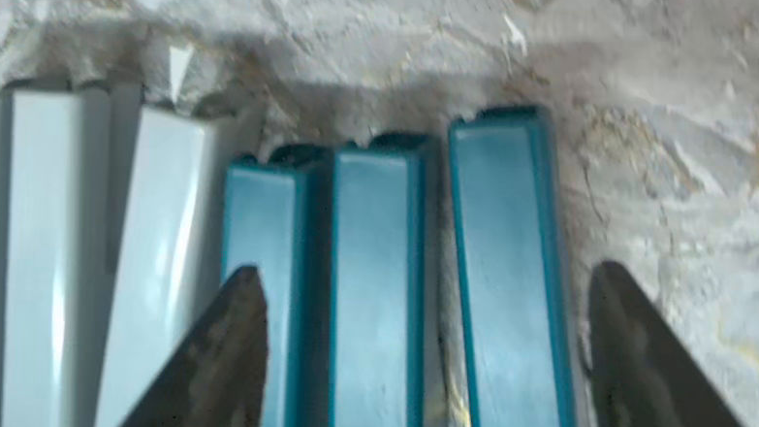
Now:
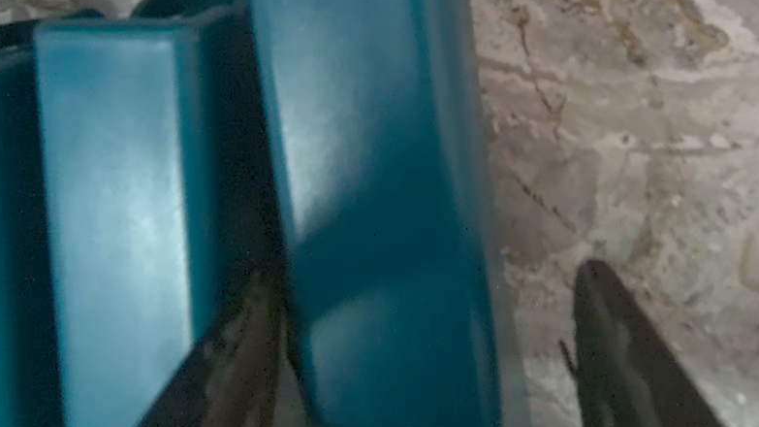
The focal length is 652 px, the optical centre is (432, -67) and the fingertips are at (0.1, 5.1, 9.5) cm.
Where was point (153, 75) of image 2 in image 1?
[397, 180]
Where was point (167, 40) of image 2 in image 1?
[403, 161]
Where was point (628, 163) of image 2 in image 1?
[647, 257]
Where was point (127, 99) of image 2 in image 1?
[384, 192]
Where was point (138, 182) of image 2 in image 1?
[384, 237]
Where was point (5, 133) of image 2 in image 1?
[310, 205]
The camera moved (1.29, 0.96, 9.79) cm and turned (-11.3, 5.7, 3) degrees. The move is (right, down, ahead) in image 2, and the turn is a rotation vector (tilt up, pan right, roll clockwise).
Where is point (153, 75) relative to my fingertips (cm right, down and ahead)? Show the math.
In image 1: (397, 180)
Lens distortion: small
With the camera's turn undone = (397, 180) rotated by (11.3, -5.7, -3) degrees = (344, 46)
Disparity in x = 344 - 153 = 191 px
Pixels from centre = 344 - 432 = -88 px
Depth = (focal length · move right - pixels from centre · move ahead) / disparity = (652 · 1.29 - (-88) · 9.79) / 191 = (841.08 - (-861.52)) / 191 = 1702.6 / 191 = 8.9 cm
Right of the camera = (x - centre x) · depth / focal length = (153 - 432) · 8.9 / 652 = -3.8 cm
Down from the camera = (y - centre y) · depth / focal length = (75 - (-67)) · 8.9 / 652 = 1.9 cm
Offset = (right, down, depth) - fingertips = (-3.8, 1.9, 8.9) - (0.1, 5.1, 9.5) = (-3.9, -3.2, -0.6) cm
Between the fingers? no
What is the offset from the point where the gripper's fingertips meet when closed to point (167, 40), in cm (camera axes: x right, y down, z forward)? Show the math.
In image 1: (403, 161)
Lens distortion: small
With the camera's turn undone = (403, 161) rotated by (11.3, -5.7, -3) degrees = (349, 28)
Disparity in x = 349 - 167 = 182 px
Pixels from centre = 349 - 432 = -83 px
Depth = (focal length · move right - pixels from centre · move ahead) / disparity = (652 · 1.29 - (-83) · 9.79) / 182 = (841.08 - (-812.57)) / 182 = 1653.65 / 182 = 9.1 cm
Right of the camera = (x - centre x) · depth / focal length = (167 - 432) · 9.1 / 652 = -3.7 cm
Down from the camera = (y - centre y) · depth / focal length = (40 - (-67)) · 9.1 / 652 = 1.5 cm
Offset = (right, down, depth) - fingertips = (-3.7, 1.5, 9.1) - (0.1, 5.1, 9.5) = (-3.8, -3.6, -0.4) cm
Between the fingers? no
